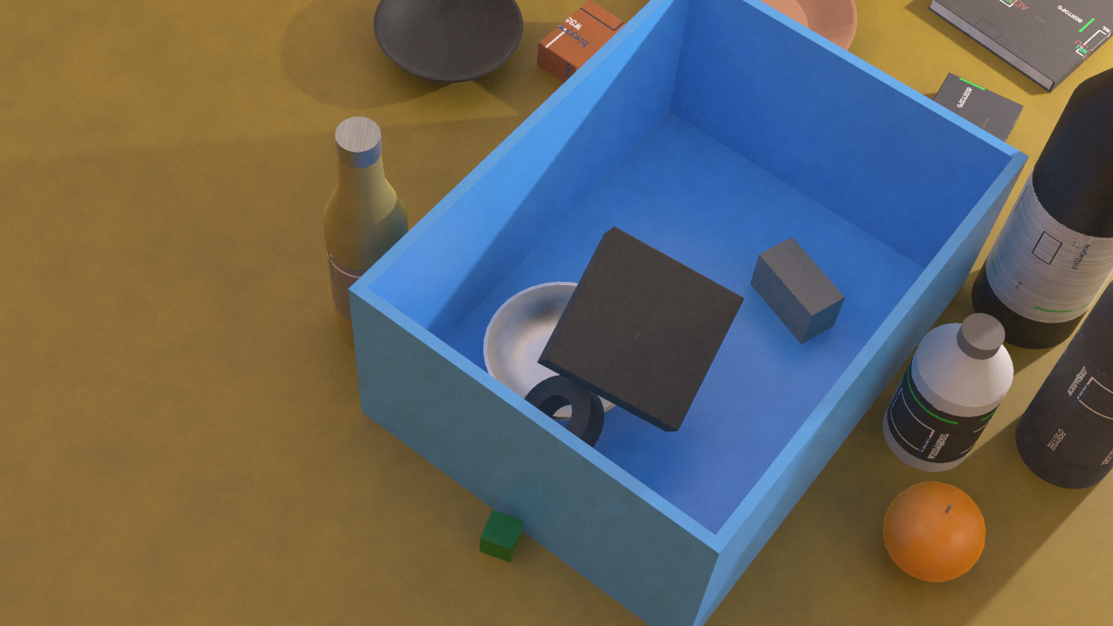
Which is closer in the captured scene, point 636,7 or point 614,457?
point 614,457

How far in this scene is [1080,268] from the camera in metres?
1.118

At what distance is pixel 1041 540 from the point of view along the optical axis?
112.5 cm

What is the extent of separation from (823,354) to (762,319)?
0.183 feet

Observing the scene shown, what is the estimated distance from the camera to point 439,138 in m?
1.296

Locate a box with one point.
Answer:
[641,330]

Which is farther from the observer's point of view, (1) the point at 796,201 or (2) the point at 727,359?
(1) the point at 796,201

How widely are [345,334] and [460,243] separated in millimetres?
134

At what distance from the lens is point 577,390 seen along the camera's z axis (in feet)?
3.571

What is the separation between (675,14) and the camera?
120.0cm

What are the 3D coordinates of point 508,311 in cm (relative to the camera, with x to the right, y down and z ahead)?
(-3.7, -0.1, 117.8)

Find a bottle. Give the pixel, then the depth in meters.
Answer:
(948,393), 1.065 meters

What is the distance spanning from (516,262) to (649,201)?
131 millimetres

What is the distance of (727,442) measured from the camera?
1.151 metres

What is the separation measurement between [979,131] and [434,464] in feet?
1.541

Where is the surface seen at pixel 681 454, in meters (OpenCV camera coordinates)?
(0.094, 0.106, 1.144)

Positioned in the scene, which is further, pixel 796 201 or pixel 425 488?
pixel 796 201

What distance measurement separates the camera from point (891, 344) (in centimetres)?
105.3

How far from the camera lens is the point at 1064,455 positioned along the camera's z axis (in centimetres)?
111.5
